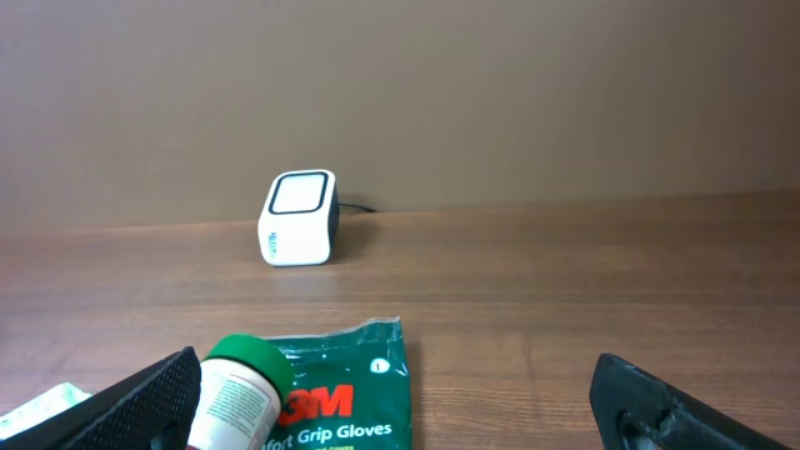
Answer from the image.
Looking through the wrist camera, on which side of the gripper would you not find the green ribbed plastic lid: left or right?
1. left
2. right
2
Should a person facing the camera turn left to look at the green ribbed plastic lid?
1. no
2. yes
1
